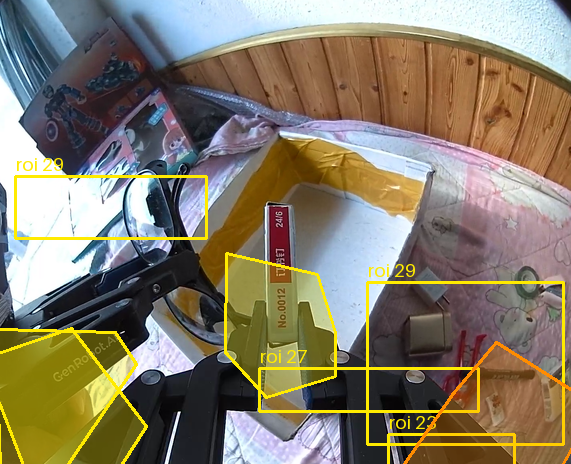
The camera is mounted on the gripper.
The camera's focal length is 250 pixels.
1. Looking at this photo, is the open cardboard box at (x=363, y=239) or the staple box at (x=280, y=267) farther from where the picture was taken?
It's the open cardboard box.
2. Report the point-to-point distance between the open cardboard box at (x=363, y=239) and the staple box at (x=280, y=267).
About 26.2 centimeters.
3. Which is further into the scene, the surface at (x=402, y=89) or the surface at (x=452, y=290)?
The surface at (x=402, y=89), by depth.
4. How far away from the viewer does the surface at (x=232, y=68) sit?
The camera is 50.1 centimeters from the surface at (x=232, y=68).
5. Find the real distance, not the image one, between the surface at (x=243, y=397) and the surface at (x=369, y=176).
Looks like 31.3 centimeters.
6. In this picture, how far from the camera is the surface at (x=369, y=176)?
Approximately 32.0 centimeters.
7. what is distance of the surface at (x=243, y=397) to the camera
6.2 centimeters, roughly.
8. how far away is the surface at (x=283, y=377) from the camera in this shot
Roughly 27.8 centimeters from the viewpoint.
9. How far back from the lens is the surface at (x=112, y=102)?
53.3 centimeters or so.
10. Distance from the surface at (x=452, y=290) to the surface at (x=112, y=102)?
The distance is about 90.5 centimeters.
